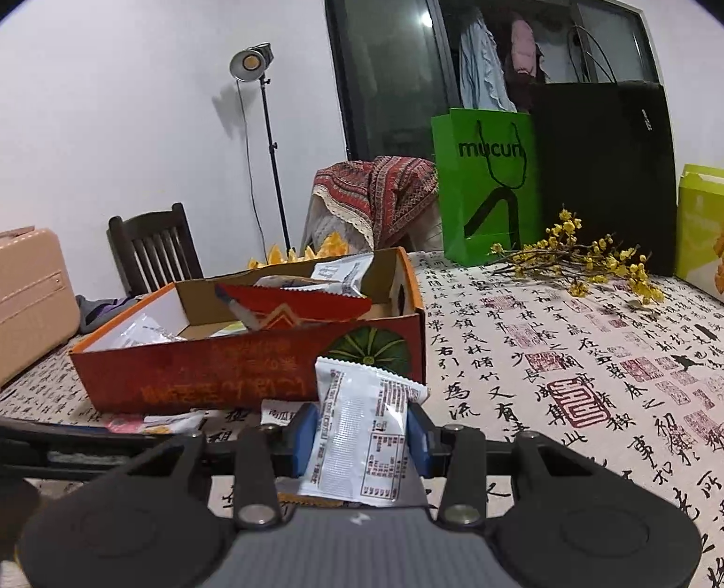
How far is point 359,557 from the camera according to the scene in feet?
0.139

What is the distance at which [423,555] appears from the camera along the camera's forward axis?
42 mm

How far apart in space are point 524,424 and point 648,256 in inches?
17.97

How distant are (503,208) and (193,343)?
526mm

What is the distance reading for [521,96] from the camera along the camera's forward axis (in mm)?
2300

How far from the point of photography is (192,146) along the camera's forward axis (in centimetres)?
135.1

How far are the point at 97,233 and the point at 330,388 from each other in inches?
39.97

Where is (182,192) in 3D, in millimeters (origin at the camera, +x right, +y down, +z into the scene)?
(-743, -441, 1284)

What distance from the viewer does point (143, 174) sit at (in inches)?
39.93

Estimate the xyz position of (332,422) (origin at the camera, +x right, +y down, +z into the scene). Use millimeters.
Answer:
(-11, 49, 126)

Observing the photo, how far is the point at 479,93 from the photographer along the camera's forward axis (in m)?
2.205

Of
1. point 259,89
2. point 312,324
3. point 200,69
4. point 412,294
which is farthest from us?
point 259,89

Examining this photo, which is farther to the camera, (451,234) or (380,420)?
(451,234)

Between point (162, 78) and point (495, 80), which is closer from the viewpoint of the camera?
point (162, 78)

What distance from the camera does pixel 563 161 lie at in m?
0.491

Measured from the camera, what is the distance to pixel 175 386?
0.248 metres

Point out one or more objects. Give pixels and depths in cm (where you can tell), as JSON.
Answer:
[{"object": "black bag", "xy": [605, 173], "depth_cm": 44.3}, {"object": "pink suitcase", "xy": [21, 300]}, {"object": "green bag", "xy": [483, 187], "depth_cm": 54.5}, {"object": "yellow-green box", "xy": [707, 229]}, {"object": "chair", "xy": [153, 249], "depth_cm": 102.7}, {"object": "white snack packet", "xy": [361, 437], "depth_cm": 12.1}]

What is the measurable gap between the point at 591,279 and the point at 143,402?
1.902 feet
